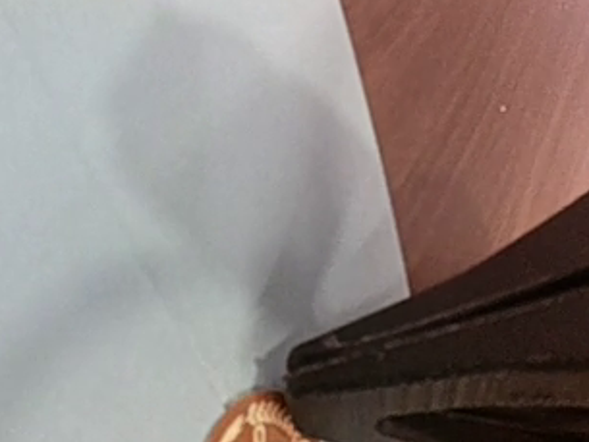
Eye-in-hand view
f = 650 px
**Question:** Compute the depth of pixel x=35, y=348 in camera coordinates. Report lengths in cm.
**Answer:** 8.1

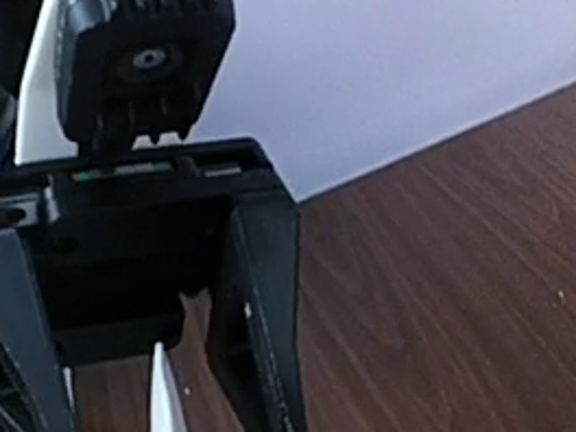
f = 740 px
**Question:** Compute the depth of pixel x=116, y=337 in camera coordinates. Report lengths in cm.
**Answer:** 23.1

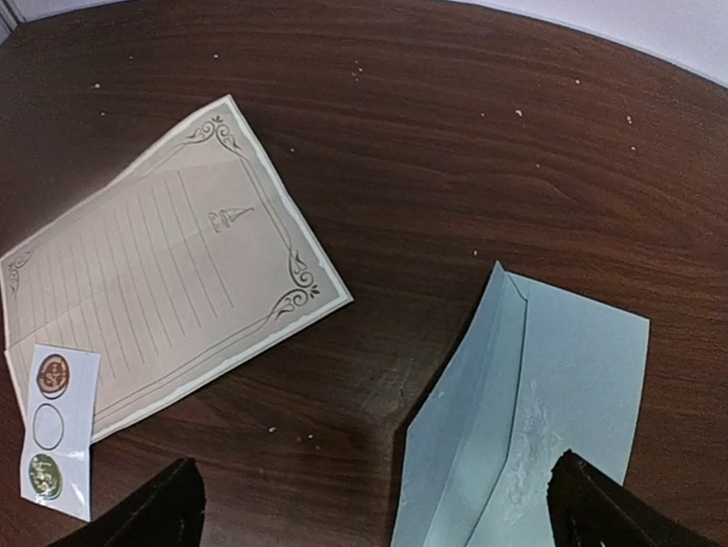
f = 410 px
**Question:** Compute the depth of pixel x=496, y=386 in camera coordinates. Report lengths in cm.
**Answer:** 22.3

